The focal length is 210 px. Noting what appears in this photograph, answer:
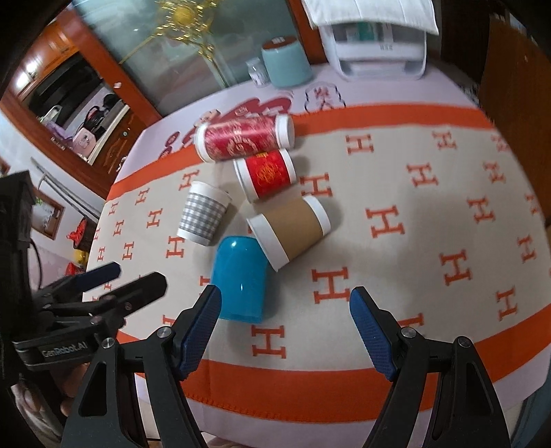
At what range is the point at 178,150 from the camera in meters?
0.482

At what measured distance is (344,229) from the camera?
27.4 centimetres

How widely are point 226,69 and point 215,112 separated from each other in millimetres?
211

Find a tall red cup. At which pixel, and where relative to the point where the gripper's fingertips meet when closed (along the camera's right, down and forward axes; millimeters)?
[242, 137], offset (-70, -201, 192)

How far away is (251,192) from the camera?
289mm

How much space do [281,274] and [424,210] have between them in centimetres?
21.8

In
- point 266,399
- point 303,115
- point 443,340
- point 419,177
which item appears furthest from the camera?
point 303,115

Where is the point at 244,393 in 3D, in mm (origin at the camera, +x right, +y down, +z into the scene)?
(-54, 211, 224)

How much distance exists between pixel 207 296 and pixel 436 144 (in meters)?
0.404

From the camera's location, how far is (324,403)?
7.68 inches

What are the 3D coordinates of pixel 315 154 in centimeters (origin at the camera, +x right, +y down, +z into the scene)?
(5.2, -13.7, 33.6)

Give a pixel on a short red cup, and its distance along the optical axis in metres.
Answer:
(267, 174), 0.282 metres

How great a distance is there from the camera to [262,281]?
248 millimetres

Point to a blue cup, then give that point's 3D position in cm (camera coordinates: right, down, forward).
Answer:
[239,279], at (-5.1, 4.9, 23.2)

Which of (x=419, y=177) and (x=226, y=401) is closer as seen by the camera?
(x=226, y=401)

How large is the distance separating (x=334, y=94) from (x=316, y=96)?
0.136 feet

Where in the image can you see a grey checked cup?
(203, 214)

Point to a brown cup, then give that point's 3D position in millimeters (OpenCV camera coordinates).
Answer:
(289, 228), at (6, -8, 232)

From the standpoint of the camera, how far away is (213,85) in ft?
1.929

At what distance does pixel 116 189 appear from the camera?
54.1 cm

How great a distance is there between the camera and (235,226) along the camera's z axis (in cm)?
32.6

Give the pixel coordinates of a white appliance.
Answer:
(375,45)

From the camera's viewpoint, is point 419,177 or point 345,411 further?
point 419,177
